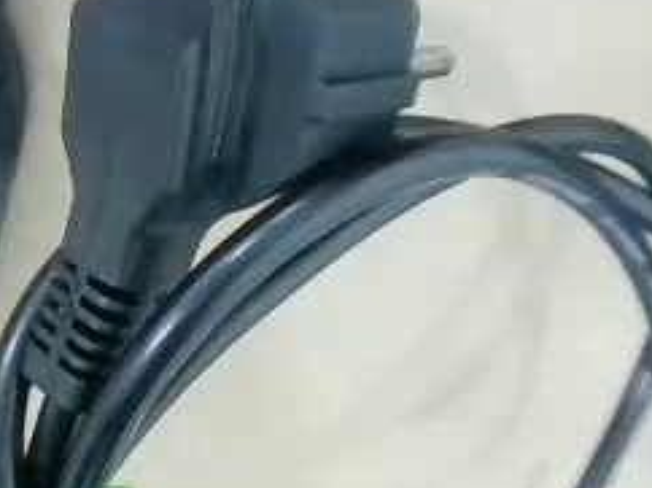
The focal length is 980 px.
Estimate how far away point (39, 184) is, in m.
0.239
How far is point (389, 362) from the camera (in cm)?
27.2
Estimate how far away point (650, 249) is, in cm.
15.8
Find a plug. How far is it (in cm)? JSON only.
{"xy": [243, 60], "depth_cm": 10.4}
